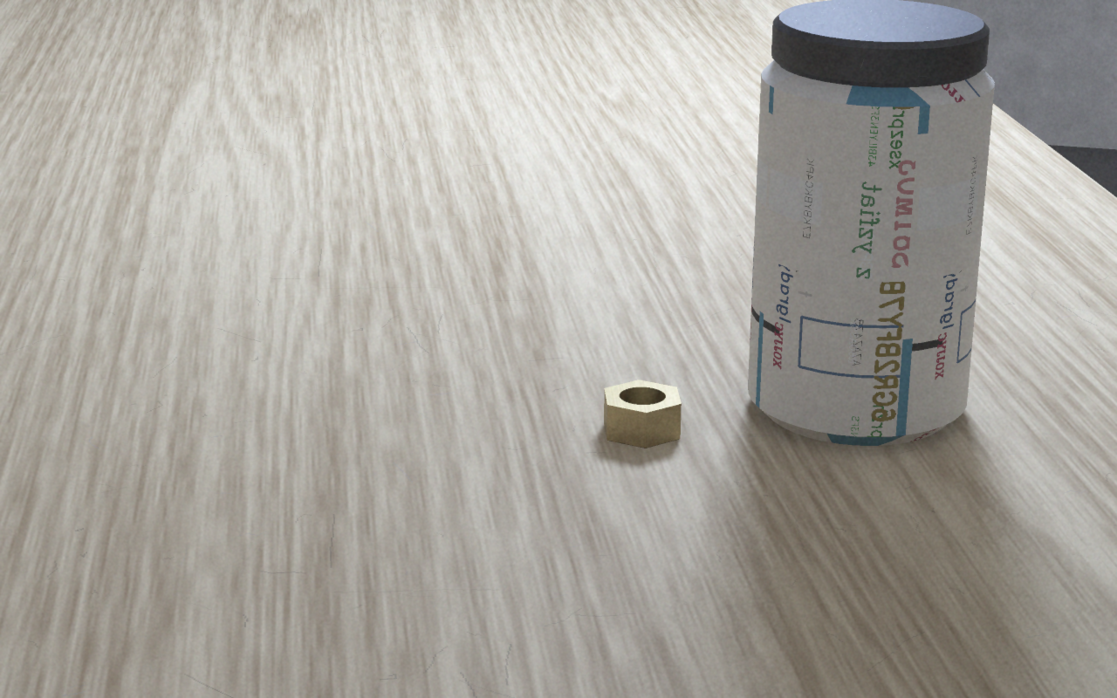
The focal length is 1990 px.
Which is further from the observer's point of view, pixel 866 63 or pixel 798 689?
pixel 866 63

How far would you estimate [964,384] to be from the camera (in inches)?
27.40

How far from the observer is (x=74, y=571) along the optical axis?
0.600 meters

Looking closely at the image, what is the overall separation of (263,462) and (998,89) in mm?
2988

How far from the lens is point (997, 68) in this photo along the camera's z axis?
11.404ft

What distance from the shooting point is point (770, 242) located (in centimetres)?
67.9

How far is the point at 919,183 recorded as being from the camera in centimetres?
64.9

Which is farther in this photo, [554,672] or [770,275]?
[770,275]

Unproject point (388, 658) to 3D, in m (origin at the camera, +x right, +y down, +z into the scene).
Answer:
(-0.047, 0.086, 0.553)

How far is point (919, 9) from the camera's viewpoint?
684mm

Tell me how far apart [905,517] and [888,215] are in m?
0.099

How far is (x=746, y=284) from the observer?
843 millimetres

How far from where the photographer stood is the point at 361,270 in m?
0.859

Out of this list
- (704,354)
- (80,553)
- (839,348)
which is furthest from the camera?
(704,354)

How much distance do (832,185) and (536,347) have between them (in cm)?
16.5

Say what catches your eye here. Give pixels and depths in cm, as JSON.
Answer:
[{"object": "jar", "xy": [868, 218], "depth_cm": 65.3}]

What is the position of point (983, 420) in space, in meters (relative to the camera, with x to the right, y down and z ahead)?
(0.151, 0.025, 0.710)

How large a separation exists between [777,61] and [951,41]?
0.058 m
